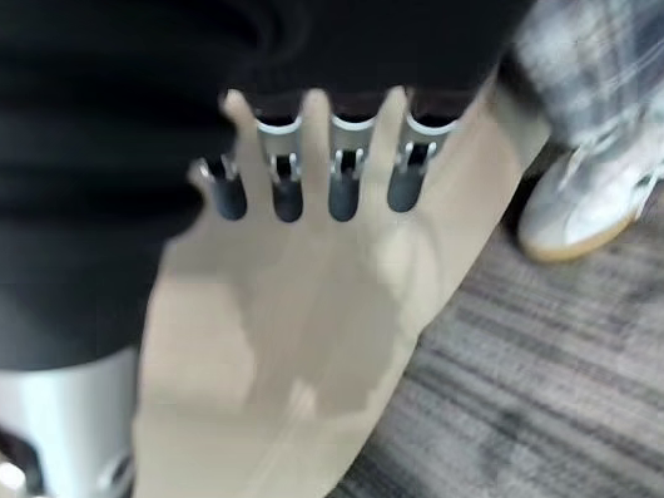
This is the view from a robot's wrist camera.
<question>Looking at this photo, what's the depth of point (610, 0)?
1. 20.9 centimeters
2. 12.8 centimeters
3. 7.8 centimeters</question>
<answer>1.</answer>
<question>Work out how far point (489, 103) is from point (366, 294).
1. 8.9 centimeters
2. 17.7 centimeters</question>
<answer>2.</answer>
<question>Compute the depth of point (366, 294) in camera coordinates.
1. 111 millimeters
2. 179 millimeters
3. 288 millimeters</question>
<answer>3.</answer>
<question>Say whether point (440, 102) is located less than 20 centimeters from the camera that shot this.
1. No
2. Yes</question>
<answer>2.</answer>
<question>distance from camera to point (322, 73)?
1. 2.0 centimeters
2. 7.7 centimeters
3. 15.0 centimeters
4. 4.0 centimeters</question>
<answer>2.</answer>
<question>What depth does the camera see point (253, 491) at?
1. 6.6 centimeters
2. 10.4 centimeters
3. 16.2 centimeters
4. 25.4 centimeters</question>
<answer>4.</answer>
